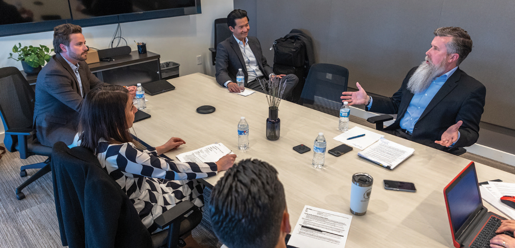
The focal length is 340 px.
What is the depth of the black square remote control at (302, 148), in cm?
205.2
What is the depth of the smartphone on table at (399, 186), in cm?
168.7
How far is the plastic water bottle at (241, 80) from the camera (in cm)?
313.7
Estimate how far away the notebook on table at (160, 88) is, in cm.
315.2
